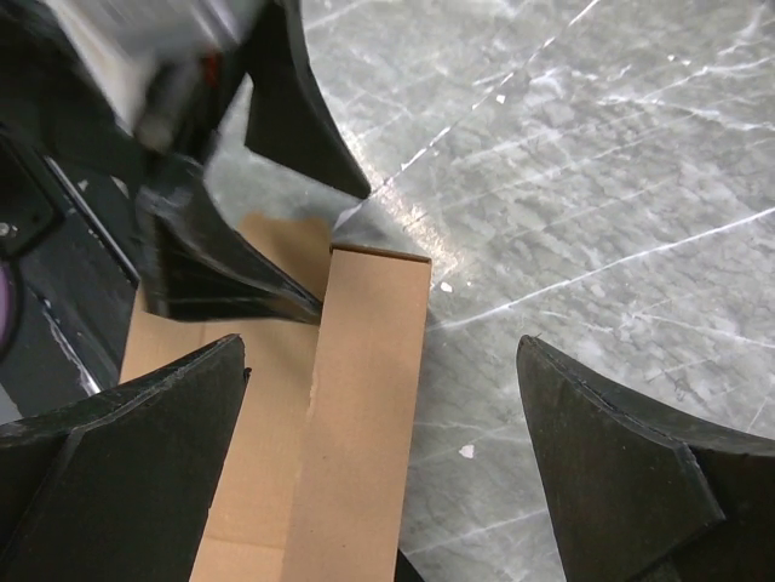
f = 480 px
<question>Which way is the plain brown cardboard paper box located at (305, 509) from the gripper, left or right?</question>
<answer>left</answer>
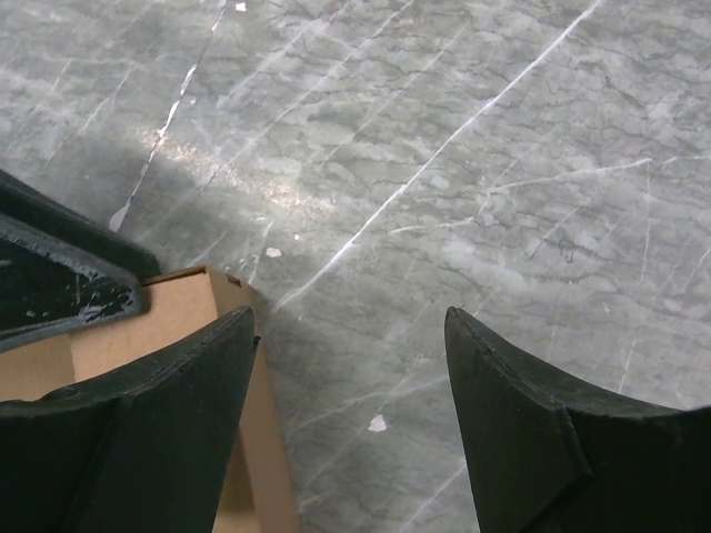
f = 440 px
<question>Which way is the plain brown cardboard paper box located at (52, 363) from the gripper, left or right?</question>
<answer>left</answer>
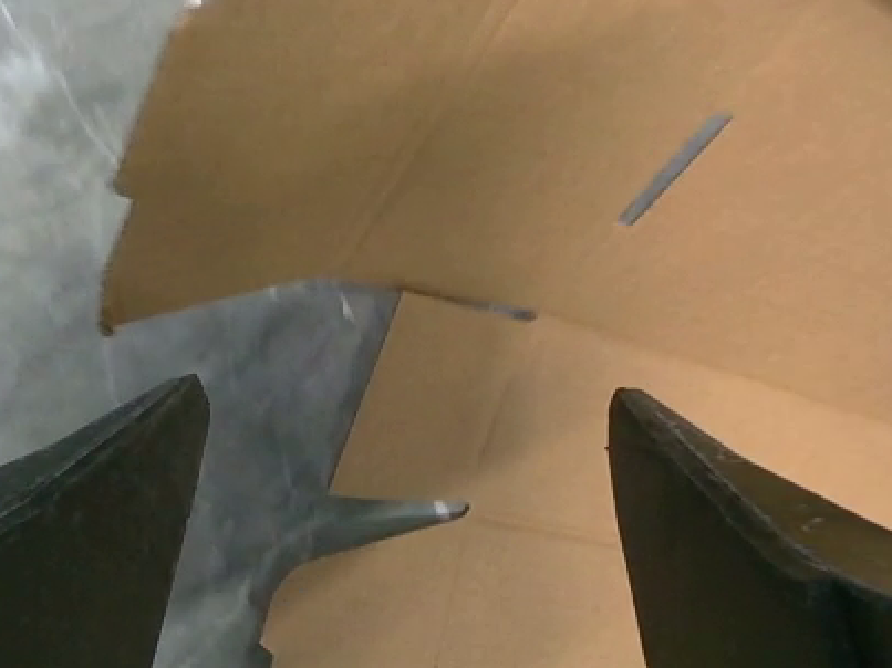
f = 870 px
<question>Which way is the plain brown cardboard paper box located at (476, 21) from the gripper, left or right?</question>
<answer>right</answer>
